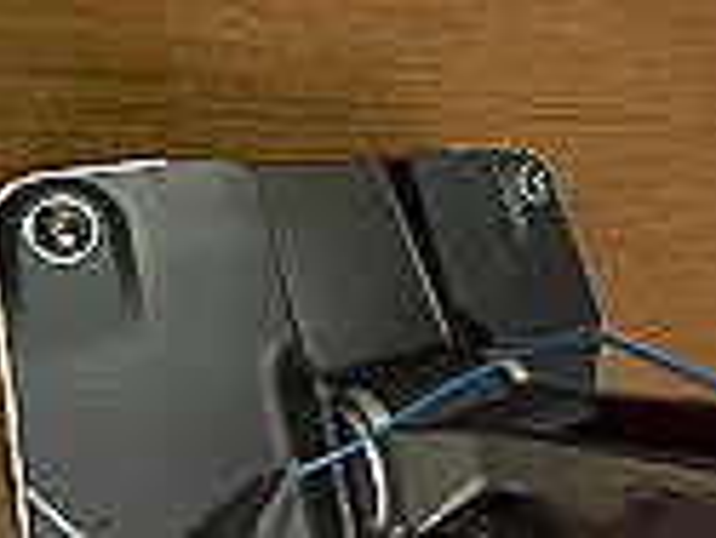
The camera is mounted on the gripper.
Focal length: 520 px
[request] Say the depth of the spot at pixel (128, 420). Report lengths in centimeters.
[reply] 42.6 centimeters
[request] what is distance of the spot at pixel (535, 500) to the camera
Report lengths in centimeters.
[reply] 30.1 centimeters
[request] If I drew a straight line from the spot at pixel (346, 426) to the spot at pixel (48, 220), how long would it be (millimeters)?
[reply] 292 millimeters
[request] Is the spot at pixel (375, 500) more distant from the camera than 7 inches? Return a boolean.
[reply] true
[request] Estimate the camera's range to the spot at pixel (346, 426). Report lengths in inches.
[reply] 16.7 inches
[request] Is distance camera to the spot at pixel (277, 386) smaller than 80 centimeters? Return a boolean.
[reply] true
